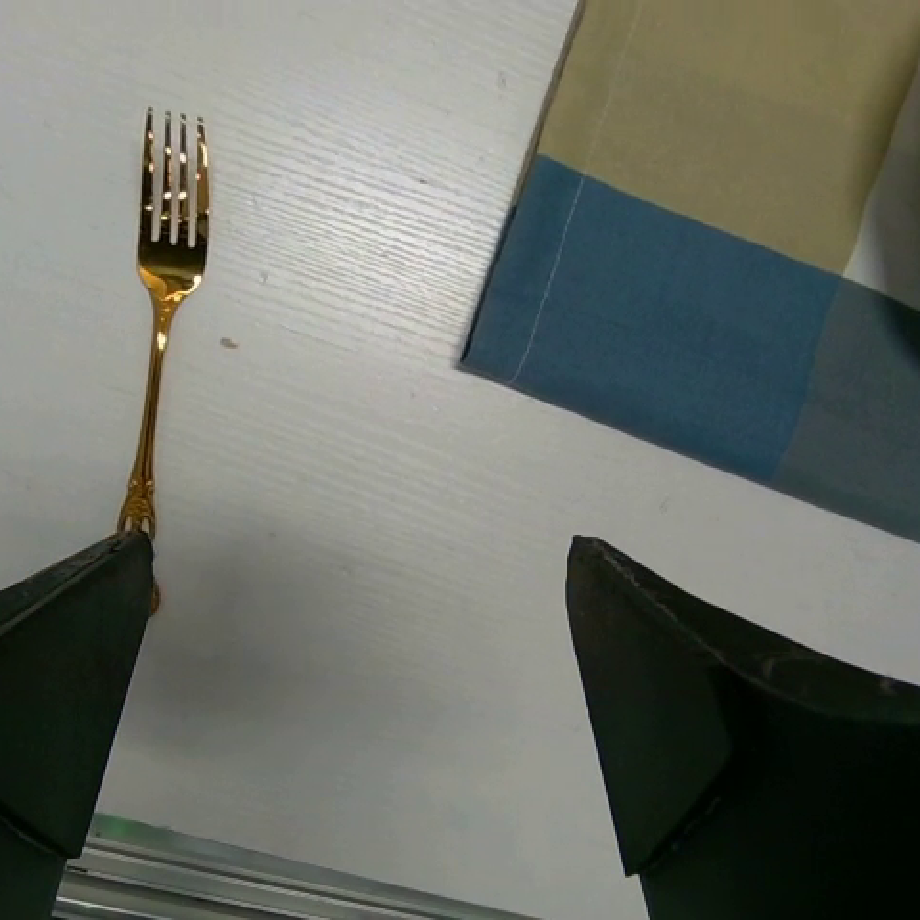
sideways offset of the thin gold fork near (158, 328) from fingertips	0.084 m left
jaw tips to the thin gold fork near (158, 328) forward along the tool axis	0.147 m
